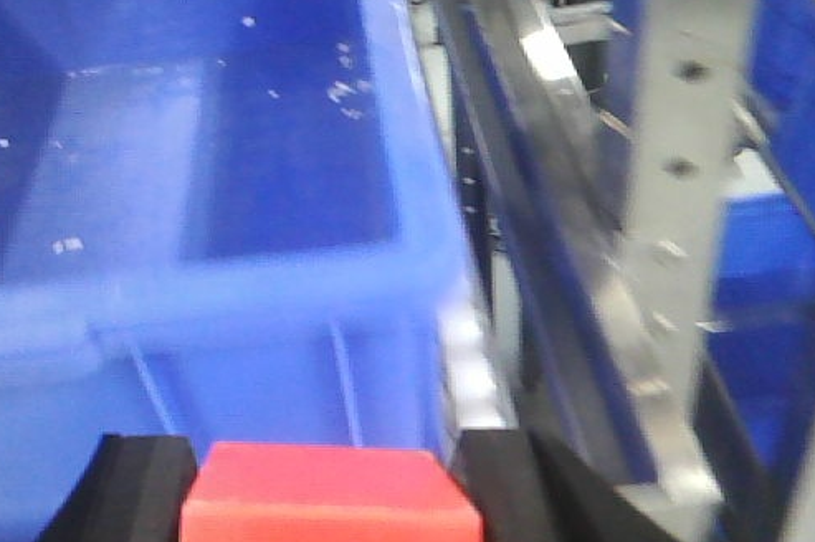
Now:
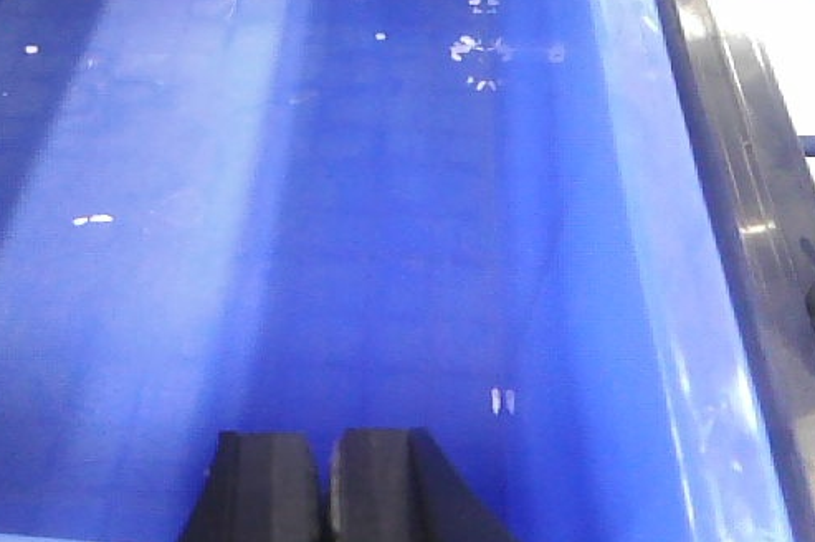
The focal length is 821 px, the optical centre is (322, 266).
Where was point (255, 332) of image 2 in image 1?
hidden
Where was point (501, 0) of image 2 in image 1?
[365, 54]
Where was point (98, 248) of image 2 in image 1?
[72, 266]
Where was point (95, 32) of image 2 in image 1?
[53, 123]
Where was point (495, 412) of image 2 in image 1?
hidden
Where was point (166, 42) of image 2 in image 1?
[110, 121]
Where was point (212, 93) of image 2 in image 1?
[150, 150]
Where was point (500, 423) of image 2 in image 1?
hidden
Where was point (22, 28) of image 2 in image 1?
out of view
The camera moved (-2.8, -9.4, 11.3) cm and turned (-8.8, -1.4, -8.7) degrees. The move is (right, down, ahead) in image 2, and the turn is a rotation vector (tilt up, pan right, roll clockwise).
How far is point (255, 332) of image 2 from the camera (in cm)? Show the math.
Match in image 1: hidden, so can't triangulate
Depth by eye ≈ 37.3 cm
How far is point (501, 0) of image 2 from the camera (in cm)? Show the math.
Match in image 1: (365, 54)
Lens distortion: small
Corrected for the turn = (365, 54) rotated by (8.8, 1.4, 8.7) degrees = (431, -76)
Disparity in y = -76 - 0 = -76 px
Pixels from centre = -76 - 266 = -342 px
Depth = (focal length * move down - pixels from centre * move ahead) / disparity = (821 * (-9.4) - (-342) * 11.3) / (-76) = (-7717.4 - (-3864.6)) / (-76) = -3852.8 / (-76) = 50.7 cm
